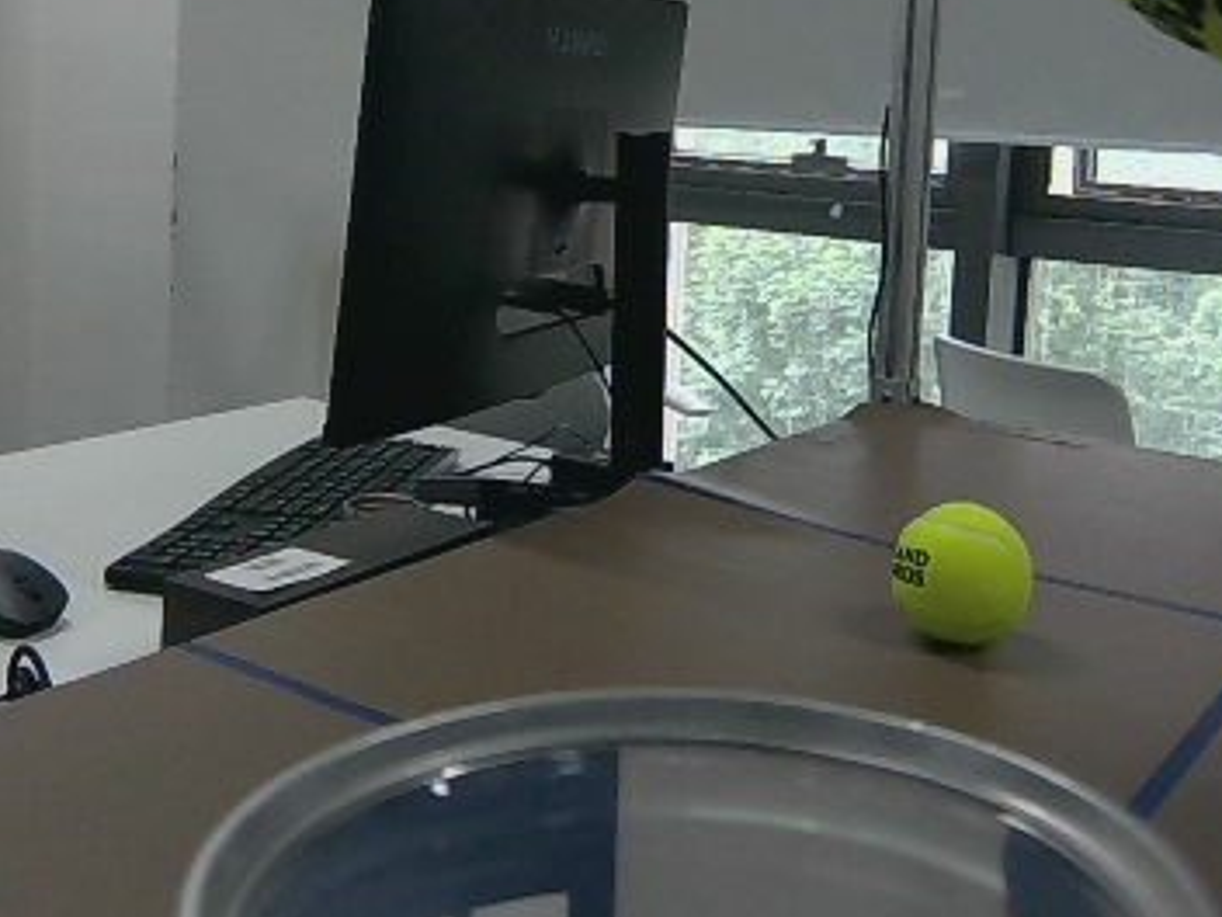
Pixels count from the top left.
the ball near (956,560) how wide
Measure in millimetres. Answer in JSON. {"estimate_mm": 67}
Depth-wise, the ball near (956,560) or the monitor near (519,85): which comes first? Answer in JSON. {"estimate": "ball"}
